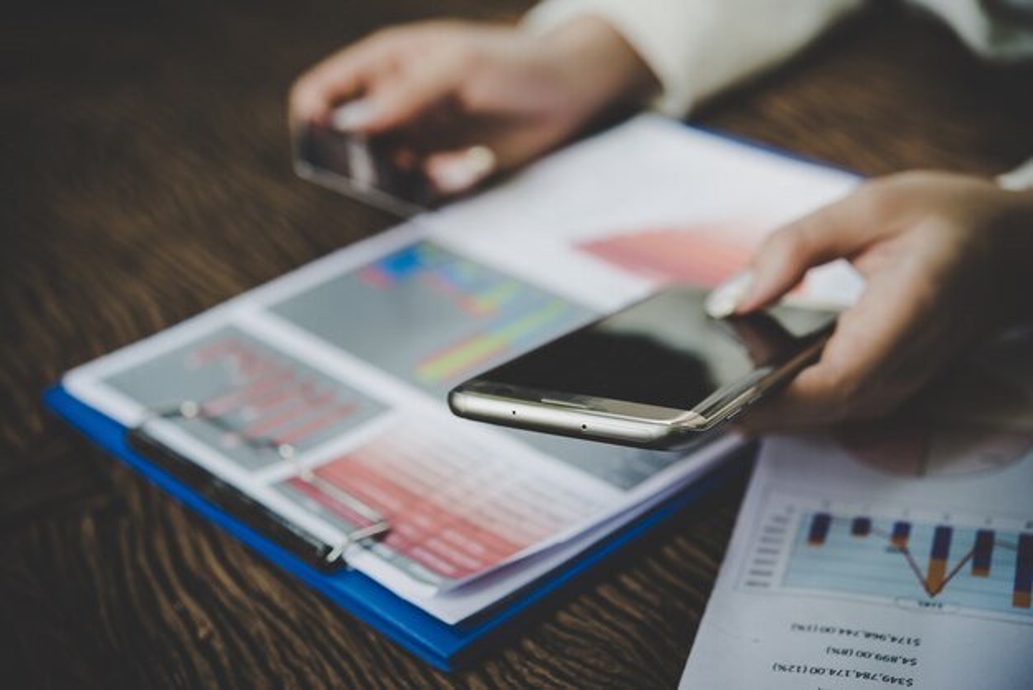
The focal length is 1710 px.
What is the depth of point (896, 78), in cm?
90.4
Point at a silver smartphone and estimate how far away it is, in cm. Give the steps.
Location: (647, 373)
Opposite edges: (452, 410), (829, 334)
Apparent span = √((829 − 452)² + (410 − 334)²) = 385 px
Physical span ≈ 13.0 cm
Depth = focal length × physical span ÷ apparent span = 1710 × 13.0 ÷ 385 = 57.7 cm
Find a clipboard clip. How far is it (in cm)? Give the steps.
Location: (246, 502)
Opposite edges: (141, 423), (362, 545)
Apparent span = √((362 − 141)² + (545 − 423)²) = 252 px
Physical span ≈ 8.8 cm
Depth = focal length × physical span ÷ apparent span = 1710 × 8.8 ÷ 252 = 59.7 cm
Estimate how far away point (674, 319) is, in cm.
62.8
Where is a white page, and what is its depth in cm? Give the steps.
Location: (436, 340)
Opposite edges: (218, 472), (845, 175)
Apparent span = √((845 − 218)² + (472 − 175)²) = 694 px
Physical span ≈ 27.9 cm
Depth = focal length × physical span ÷ apparent span = 1710 × 27.9 ÷ 694 = 68.7 cm
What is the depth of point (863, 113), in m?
0.864
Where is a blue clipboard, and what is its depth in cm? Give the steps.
Location: (357, 583)
Opposite edges: (45, 400), (570, 588)
Apparent span = √((570 − 45)² + (588 − 400)²) = 558 px
Physical span ≈ 18.5 cm
Depth = focal length × physical span ÷ apparent span = 1710 × 18.5 ÷ 558 = 56.7 cm
